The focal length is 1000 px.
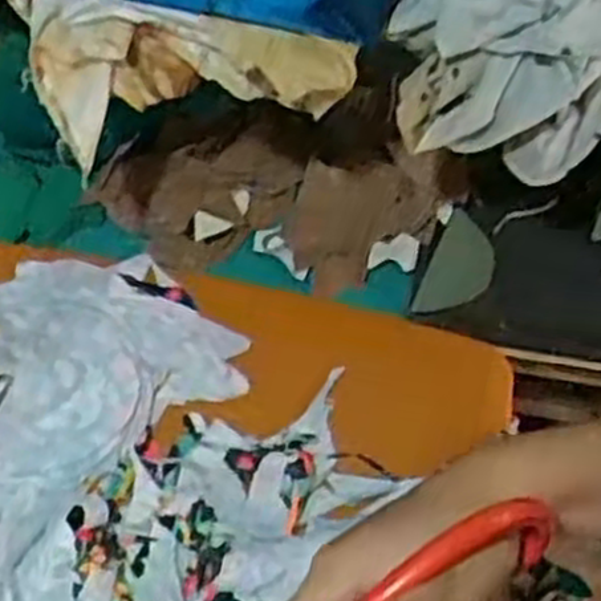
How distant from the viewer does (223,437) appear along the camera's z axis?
67.7 cm

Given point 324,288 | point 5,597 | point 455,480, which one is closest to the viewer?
point 455,480

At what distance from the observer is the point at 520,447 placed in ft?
1.344

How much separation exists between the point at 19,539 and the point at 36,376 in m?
0.117

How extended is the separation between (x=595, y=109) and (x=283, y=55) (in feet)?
0.677

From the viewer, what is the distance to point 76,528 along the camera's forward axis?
2.037ft

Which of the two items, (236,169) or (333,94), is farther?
(236,169)

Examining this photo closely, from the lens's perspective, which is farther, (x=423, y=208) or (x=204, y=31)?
(x=423, y=208)

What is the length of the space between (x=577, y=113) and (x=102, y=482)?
1.288ft

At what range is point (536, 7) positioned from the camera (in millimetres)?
595

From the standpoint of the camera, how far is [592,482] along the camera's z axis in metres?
0.407

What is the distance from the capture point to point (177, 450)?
0.676 m

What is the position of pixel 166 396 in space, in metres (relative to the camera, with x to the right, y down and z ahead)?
(-0.093, 0.066, 0.699)

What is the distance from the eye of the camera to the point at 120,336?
0.718 m

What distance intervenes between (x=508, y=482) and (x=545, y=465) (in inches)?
0.70

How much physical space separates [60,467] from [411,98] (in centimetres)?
34.0

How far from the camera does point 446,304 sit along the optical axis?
835 mm

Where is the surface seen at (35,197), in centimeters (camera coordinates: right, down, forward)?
(-24.5, -9.6, 92.2)

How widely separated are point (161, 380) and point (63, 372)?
0.068 metres

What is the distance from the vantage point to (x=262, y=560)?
61.6 cm

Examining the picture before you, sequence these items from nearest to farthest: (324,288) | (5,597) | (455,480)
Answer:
(455,480) < (5,597) < (324,288)

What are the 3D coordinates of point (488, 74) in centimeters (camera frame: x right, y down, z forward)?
(12.1, -14.4, 63.6)

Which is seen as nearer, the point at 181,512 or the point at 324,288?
the point at 181,512
